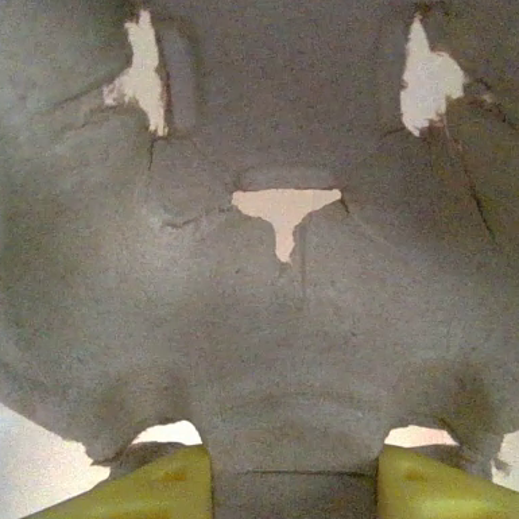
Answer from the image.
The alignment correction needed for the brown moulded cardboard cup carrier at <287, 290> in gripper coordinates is 2 millimetres to the left and 28 millimetres up.
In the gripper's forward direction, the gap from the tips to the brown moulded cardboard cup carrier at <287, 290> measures 17 millimetres.
